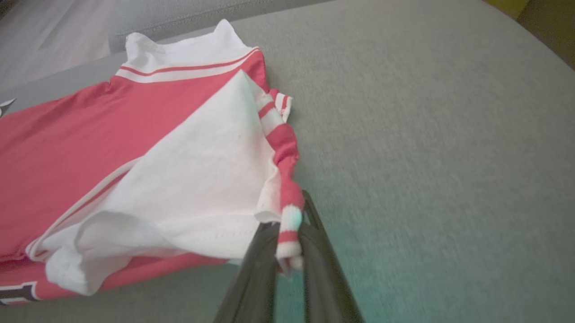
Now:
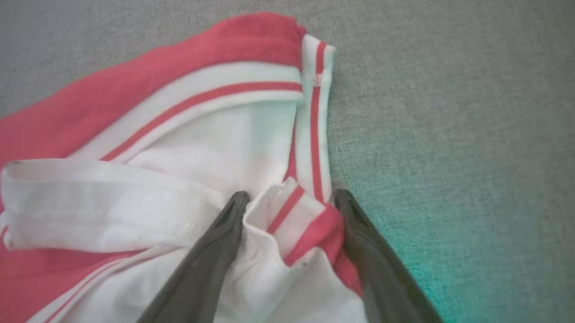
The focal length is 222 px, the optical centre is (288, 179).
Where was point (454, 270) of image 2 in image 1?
[387, 284]
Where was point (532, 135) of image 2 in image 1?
[432, 195]
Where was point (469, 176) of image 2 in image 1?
[392, 221]
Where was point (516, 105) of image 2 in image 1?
[420, 176]
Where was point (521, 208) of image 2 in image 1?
[428, 241]
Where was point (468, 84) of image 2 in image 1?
[390, 164]
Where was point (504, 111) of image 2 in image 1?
[413, 180]
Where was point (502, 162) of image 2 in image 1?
[413, 212]
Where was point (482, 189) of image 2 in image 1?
[401, 229]
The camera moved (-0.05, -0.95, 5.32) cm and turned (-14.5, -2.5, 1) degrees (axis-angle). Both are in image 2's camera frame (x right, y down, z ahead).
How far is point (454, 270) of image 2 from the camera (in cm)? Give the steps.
In image 1: (387, 284)
Lens distortion: small
Without the rotation = (387, 284) rotated by (14.5, 2.5, -1) degrees = (392, 221)
Shift in x = 392 - 454 = -62 px
Pixels from centre = 392 - 288 = 104 px
Depth = (focal length * move right - pixels from centre * move ahead) / shift = (222 * (-0.05) - 104 * 5.32) / (-62) = (-11.1 - 553.28) / (-62) = -564.38 / (-62) = 9.1 cm
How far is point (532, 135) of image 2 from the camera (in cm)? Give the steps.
In image 1: (432, 195)
Lens distortion: too large to triangulate
Depth ~ 9.0 cm
